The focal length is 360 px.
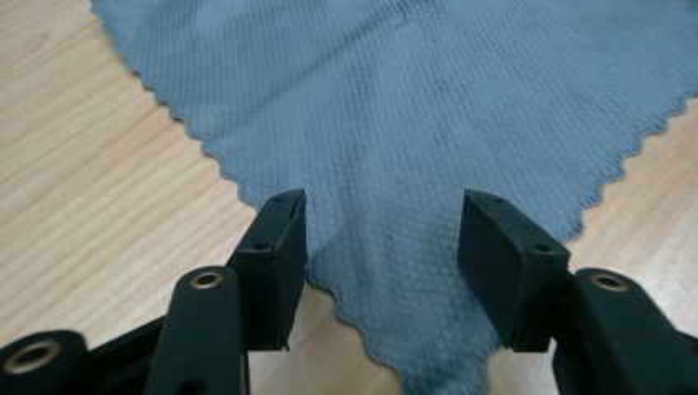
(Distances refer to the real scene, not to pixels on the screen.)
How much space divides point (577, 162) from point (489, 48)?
0.206ft

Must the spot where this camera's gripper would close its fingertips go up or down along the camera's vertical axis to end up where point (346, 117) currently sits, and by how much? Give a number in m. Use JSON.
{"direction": "up", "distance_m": 0.039}

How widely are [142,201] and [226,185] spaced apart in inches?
1.23

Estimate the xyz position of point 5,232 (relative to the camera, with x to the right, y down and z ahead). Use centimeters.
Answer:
(-12.3, 1.3, 12.7)

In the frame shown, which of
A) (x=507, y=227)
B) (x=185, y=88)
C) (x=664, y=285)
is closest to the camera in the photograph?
(x=507, y=227)

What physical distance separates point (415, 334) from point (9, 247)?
142 millimetres

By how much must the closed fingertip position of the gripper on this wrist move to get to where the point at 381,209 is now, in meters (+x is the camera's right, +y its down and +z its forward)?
(0.001, -0.003, 0.006)

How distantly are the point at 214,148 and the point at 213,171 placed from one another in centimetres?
1.1

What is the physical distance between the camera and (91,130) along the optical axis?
0.149 meters

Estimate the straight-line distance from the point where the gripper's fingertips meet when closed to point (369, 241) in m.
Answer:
0.007

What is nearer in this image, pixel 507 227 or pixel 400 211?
pixel 507 227

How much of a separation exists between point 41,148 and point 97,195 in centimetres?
4.1

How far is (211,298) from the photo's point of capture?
0.199 feet

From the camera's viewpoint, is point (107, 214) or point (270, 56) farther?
point (270, 56)

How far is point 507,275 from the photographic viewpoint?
0.236 feet

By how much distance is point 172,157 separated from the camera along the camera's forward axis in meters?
0.138

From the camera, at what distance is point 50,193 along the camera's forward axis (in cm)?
13.5

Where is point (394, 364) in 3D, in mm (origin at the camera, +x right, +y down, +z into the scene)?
(12, 45, 96)

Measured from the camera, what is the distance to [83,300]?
4.43 inches

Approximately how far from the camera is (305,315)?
0.342ft

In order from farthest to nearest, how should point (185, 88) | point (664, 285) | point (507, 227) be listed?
point (185, 88)
point (664, 285)
point (507, 227)

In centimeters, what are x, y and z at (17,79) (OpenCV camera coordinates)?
(-15.9, -5.7, 17.0)

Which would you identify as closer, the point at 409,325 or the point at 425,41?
the point at 409,325

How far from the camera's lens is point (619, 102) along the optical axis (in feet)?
0.435

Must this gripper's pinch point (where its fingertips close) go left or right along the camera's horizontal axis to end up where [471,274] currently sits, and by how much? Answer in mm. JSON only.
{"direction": "right", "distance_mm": 22}

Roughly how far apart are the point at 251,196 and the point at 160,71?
0.087 meters

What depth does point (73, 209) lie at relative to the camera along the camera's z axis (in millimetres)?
130
